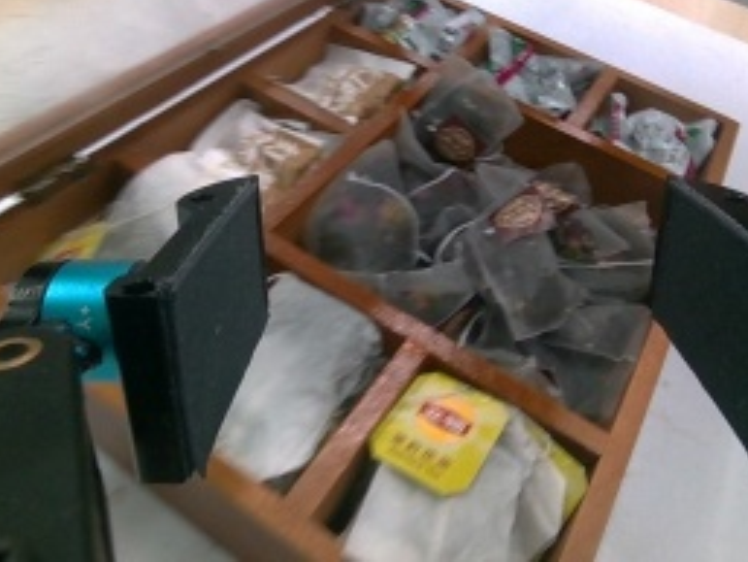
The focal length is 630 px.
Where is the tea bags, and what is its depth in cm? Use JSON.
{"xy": [487, 248], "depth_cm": 20.7}
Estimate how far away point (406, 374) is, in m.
0.177
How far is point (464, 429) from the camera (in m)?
0.167
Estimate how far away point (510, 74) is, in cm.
29.9
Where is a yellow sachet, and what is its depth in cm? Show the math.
Position in the image: (440, 432)
Opposite edges: (397, 404), (483, 458)
Apparent span = √((483 - 397)² + (458 - 404)²) = 102 px
Real span ≈ 2.7 cm
Depth = focal length · real span / apparent span = 630 · 2.7 / 102 = 16.7 cm
